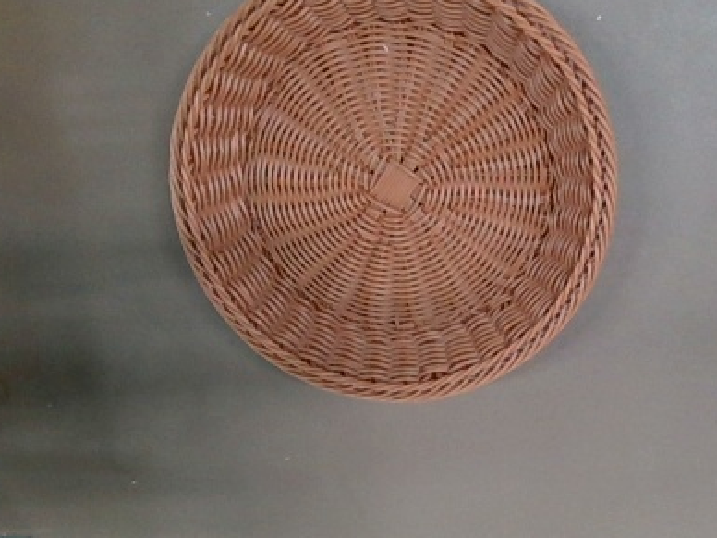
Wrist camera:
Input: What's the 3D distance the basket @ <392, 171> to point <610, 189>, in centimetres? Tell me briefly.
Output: The estimated distance from point <610, 189> to the basket @ <392, 171> is 15.0 cm.
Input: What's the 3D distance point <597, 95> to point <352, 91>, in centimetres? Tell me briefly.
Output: The estimated distance from point <352, 91> to point <597, 95> is 16.6 cm.
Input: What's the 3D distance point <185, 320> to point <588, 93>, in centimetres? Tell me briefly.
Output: The estimated distance from point <588, 93> to point <185, 320> is 34.1 cm.
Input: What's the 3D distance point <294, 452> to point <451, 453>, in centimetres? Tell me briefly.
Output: The estimated distance from point <451, 453> to point <294, 452> is 12.8 cm.
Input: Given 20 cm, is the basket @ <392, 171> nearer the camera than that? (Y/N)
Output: N
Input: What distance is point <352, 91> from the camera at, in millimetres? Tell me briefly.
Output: The range from the camera to point <352, 91> is 504 mm.
